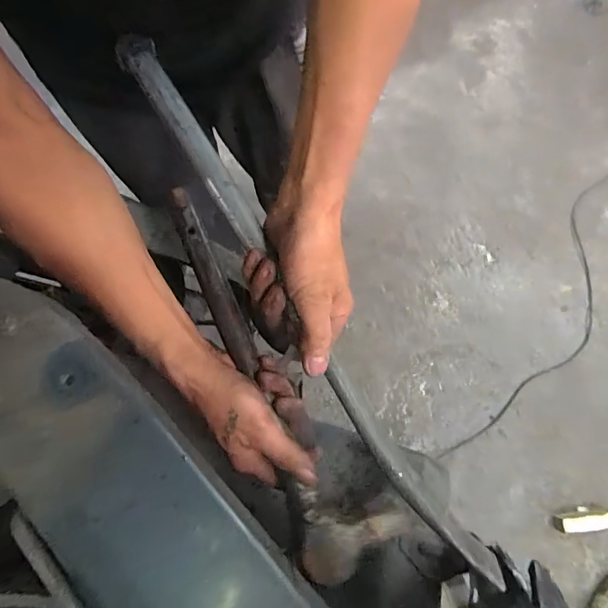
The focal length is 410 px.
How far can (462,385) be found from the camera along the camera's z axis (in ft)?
3.942

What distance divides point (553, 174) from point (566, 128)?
176 mm

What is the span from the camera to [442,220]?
52.58 inches

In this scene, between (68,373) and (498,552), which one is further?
(498,552)

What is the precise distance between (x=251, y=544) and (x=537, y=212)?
1.462 m

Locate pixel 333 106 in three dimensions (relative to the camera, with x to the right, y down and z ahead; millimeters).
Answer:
(22, -149, 314)

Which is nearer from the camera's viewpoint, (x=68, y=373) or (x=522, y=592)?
(x=68, y=373)

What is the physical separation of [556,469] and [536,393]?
0.212 meters

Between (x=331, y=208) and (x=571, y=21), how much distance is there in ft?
6.195

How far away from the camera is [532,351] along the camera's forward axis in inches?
48.86

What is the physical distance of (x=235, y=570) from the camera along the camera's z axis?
0.173 m

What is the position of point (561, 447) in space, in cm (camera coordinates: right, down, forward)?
(73.4, 40.9, 117.0)

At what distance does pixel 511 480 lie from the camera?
3.732 feet

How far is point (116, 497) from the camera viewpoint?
0.581 feet

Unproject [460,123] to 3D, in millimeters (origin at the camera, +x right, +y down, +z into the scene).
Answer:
(534, -618, 1428)

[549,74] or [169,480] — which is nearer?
[169,480]

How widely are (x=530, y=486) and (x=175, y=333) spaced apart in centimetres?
119.9

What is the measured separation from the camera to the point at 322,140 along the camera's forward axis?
1.032ft

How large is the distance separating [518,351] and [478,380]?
16.1cm

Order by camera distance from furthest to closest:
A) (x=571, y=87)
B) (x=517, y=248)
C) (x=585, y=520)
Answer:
(x=571, y=87) → (x=517, y=248) → (x=585, y=520)

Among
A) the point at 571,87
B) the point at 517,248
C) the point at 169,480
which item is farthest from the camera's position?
the point at 571,87

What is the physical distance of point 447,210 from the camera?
4.429 ft

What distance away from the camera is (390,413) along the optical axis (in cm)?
116.4
